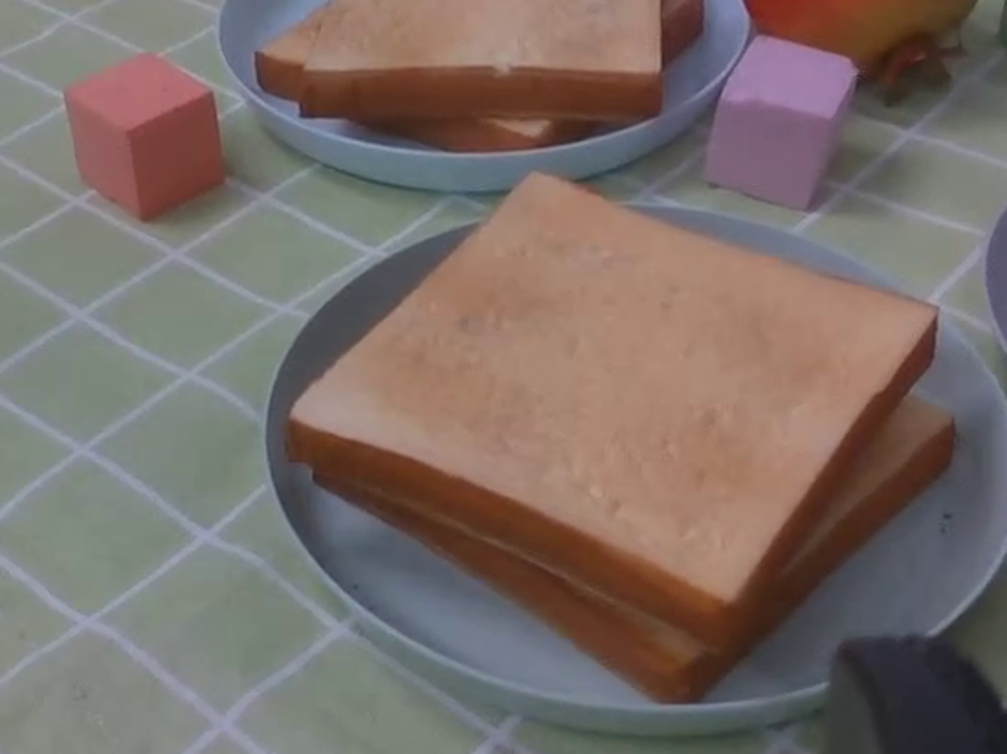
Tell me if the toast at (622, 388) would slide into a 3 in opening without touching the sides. No
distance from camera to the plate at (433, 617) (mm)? 396 mm
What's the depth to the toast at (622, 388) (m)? 0.391 m
